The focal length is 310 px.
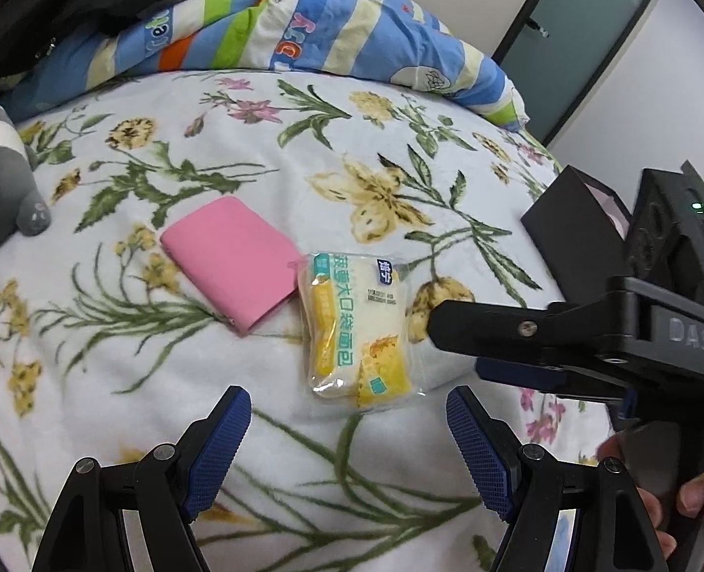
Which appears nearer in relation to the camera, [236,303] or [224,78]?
[236,303]

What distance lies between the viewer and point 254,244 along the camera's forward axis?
0.214m

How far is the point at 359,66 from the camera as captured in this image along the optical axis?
18.09 inches

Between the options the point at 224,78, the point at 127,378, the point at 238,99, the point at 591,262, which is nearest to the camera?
the point at 127,378

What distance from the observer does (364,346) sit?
0.186 meters

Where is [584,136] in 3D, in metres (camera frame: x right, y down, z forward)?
(1.544, -1.040, 1.429)

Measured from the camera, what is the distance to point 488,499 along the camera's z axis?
0.065m

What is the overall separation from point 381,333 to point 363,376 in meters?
0.032

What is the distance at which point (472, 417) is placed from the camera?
0.292ft

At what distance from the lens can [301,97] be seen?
38.6 centimetres

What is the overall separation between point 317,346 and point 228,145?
24.5 centimetres

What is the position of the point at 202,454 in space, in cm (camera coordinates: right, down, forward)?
(-4.1, 4.5, 6.6)

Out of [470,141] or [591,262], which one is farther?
[470,141]

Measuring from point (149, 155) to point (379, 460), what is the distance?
0.355 m

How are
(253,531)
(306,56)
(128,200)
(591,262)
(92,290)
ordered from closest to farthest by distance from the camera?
1. (253,531)
2. (92,290)
3. (128,200)
4. (591,262)
5. (306,56)

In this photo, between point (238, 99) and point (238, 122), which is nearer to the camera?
point (238, 122)

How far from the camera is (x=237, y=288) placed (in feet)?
0.624

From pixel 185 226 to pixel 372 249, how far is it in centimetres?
15.3

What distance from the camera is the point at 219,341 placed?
0.180 m

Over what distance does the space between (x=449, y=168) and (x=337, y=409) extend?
0.345 meters

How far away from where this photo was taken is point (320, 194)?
0.911ft

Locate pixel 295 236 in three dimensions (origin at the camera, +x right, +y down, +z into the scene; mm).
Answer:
(-46, -41, 243)

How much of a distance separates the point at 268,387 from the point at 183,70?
550mm
